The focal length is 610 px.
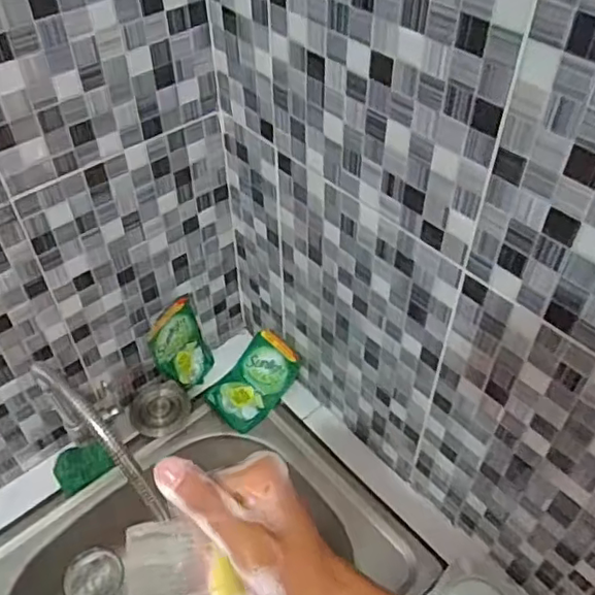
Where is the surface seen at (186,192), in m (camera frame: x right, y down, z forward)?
(-0.133, -0.126, 0.725)

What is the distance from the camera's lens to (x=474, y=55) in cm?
40.2

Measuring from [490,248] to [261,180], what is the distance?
1.007ft

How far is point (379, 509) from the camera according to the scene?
782 mm

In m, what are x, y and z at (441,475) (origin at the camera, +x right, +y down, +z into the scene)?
(0.171, 0.211, 0.724)

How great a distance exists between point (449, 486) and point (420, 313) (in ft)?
0.82

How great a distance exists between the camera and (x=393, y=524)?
76.8 centimetres

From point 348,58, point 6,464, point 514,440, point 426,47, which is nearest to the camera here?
point 426,47

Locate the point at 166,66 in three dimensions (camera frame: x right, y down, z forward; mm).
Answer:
(-131, -232, 609)

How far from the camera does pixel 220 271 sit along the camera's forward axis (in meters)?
0.85

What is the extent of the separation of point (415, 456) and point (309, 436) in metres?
0.16

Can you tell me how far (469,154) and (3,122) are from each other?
398mm

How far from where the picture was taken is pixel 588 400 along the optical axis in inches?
18.96

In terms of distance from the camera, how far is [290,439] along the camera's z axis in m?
0.85

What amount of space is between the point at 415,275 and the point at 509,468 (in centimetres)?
22.2

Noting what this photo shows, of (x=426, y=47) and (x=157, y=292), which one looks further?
(x=157, y=292)

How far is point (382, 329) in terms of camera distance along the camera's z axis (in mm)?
663

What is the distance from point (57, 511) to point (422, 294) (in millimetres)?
547

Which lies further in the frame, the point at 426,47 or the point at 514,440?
the point at 514,440

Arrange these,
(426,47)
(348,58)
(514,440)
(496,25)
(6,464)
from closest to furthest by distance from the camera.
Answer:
(496,25) < (426,47) < (348,58) < (514,440) < (6,464)

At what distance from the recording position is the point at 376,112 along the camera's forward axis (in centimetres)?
50.0

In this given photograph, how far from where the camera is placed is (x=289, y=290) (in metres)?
0.79

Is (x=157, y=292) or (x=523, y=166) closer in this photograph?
(x=523, y=166)
